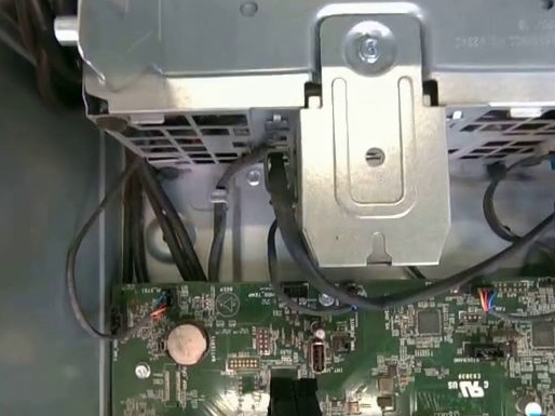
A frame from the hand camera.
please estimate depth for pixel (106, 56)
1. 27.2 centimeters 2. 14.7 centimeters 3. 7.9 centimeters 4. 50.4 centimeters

2. 14.7 centimeters

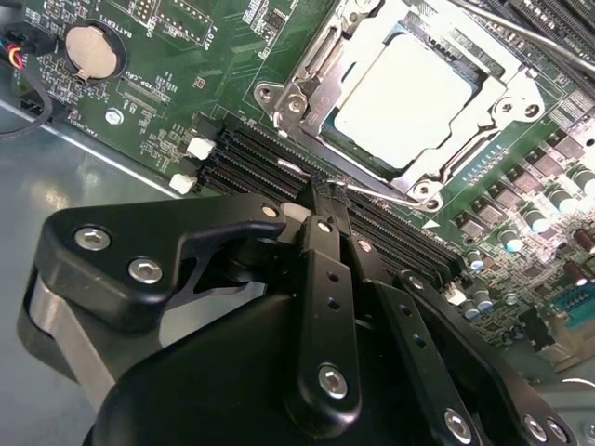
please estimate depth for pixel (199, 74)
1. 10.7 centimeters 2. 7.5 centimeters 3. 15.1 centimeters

3. 15.1 centimeters

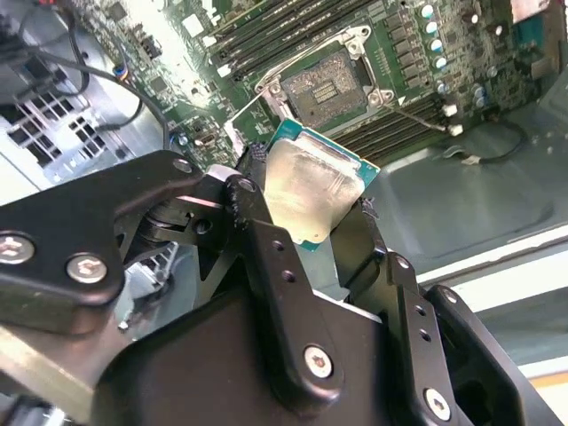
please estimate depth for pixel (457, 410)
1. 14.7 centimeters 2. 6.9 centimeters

2. 6.9 centimeters

